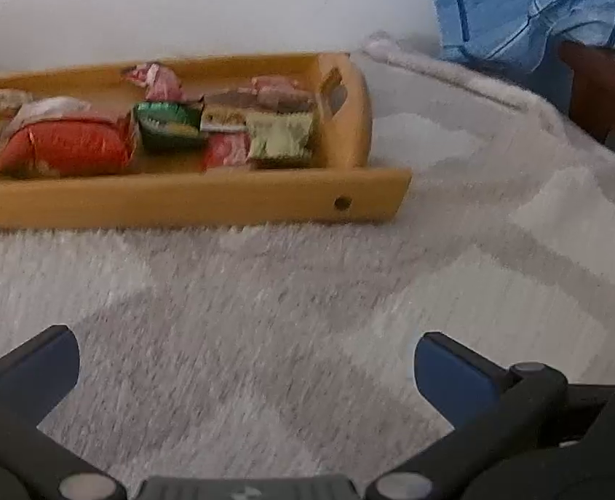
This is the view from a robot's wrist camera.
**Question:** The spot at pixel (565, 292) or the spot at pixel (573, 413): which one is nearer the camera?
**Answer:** The spot at pixel (573, 413).

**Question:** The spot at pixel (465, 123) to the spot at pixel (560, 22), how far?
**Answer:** Approximately 10.3 in.

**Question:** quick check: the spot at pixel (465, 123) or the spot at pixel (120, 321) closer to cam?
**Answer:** The spot at pixel (120, 321).

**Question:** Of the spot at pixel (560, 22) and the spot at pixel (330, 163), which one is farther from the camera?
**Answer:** The spot at pixel (560, 22).

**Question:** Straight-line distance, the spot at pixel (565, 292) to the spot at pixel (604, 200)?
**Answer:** Approximately 4.1 in.

